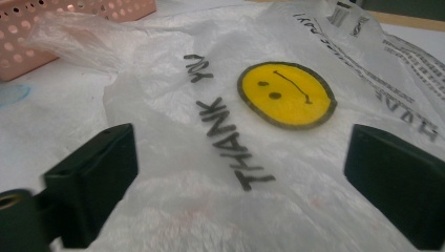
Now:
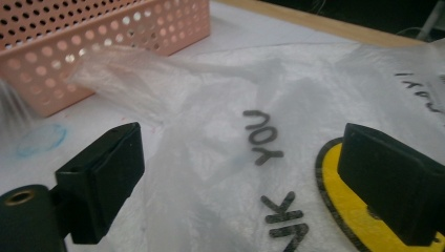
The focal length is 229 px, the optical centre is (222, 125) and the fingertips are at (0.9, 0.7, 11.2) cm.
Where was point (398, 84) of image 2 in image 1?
[295, 21]
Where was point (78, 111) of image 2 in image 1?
[39, 74]
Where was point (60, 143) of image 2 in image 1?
[25, 96]
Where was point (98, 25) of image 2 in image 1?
out of view
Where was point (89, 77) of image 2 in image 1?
[46, 37]
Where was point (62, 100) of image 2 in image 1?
[22, 64]
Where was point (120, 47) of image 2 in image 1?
[72, 13]
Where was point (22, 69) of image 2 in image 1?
out of view
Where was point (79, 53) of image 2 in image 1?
[34, 19]
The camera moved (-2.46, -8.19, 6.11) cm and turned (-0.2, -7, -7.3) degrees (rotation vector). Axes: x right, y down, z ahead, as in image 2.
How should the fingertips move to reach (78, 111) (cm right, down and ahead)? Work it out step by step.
Match in image 1: (39, 74)
Lens distortion: small
Without the rotation = (39, 74) rotated by (0.2, 7, 7.3) degrees = (88, 58)
Disparity in y = 58 - 111 = -53 px
Pixels from centre = 58 - 125 = -67 px
Depth = (focal length * move down - pixels from centre * move ahead) / disparity = (229 * (-8.19) - (-67) * 6.11) / (-53) = (-1875.51 - (-409.37)) / (-53) = -1466.14 / (-53) = 27.7 cm
Right of the camera: about -17.6 cm
Down from the camera: about -1.7 cm
From the fingertips = (right, down, depth) - fingertips = (-17.6, -1.7, 27.7) - (0.9, 0.7, 11.2) = (-18.5, -2.4, 16.5) cm
Between the fingers? no
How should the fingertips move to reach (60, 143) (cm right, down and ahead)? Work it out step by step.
Match in image 1: (25, 96)
Lens distortion: small
Without the rotation = (25, 96) rotated by (0.2, 7, 7.3) degrees = (74, 77)
Disparity in y = 77 - 143 = -66 px
Pixels from centre = 77 - 125 = -48 px
Depth = (focal length * move down - pixels from centre * move ahead) / disparity = (229 * (-8.19) - (-48) * 6.11) / (-66) = (-1875.51 - (-293.28)) / (-66) = -1582.23 / (-66) = 24.0 cm
Right of the camera: about -17.1 cm
Down from the camera: about 1.9 cm
From the fingertips = (right, down, depth) - fingertips = (-17.1, 1.9, 24.0) - (0.9, 0.7, 11.2) = (-18.0, 1.2, 12.8) cm
Between the fingers? no
